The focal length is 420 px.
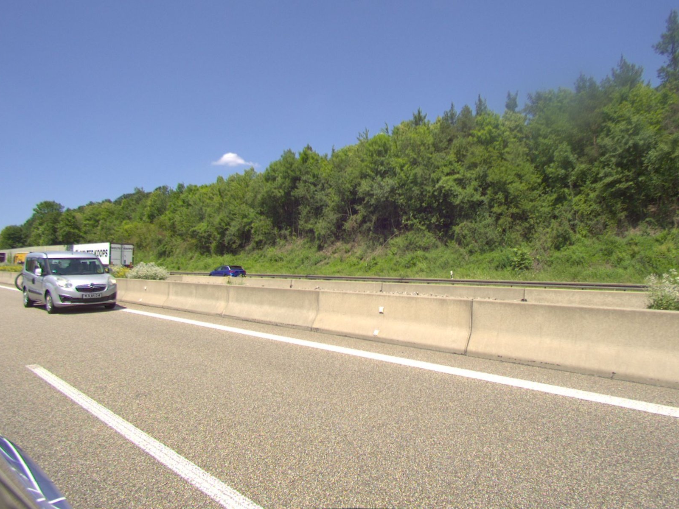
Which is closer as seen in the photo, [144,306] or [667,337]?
[667,337]

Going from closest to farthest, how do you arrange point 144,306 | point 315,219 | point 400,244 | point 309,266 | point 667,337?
point 667,337 → point 144,306 → point 400,244 → point 309,266 → point 315,219

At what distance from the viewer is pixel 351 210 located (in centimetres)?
5173

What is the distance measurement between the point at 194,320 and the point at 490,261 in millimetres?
27526

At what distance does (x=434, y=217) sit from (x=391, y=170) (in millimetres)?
9005

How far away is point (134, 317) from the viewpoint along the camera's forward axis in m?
12.1

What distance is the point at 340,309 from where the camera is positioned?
8.43 metres

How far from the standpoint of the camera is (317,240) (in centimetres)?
5062

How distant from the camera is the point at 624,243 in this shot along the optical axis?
2864 centimetres

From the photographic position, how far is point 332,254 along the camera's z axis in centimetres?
4879

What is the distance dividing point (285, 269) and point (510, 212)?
84.7ft

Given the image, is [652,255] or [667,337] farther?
[652,255]

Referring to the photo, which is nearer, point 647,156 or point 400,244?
point 647,156

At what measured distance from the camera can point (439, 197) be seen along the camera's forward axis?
37.6 m

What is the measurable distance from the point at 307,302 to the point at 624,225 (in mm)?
30673

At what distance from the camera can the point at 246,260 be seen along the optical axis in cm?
5826

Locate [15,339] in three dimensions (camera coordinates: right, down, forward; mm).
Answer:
(-6467, 1646, 8753)

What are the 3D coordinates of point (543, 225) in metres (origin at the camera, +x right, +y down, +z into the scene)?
(15.96, -2.17, 32.36)

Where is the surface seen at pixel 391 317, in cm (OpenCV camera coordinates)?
(93, 109, 748)

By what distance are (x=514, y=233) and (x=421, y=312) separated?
30991mm

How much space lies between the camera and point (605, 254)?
92.7 ft

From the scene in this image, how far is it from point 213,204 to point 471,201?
46050 millimetres

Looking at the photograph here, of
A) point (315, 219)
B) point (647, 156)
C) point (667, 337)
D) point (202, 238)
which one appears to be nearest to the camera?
point (667, 337)
